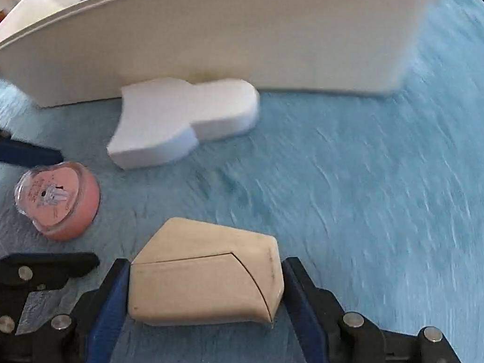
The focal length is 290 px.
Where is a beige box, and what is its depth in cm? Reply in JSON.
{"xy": [204, 279], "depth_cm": 10.1}
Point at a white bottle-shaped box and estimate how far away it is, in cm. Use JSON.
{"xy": [186, 125], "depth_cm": 15.0}
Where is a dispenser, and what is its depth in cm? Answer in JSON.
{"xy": [60, 199], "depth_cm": 14.6}
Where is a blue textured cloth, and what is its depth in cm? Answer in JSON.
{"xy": [414, 186], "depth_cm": 11.5}
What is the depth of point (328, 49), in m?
0.119
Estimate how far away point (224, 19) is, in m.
0.116
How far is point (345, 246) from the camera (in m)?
0.115
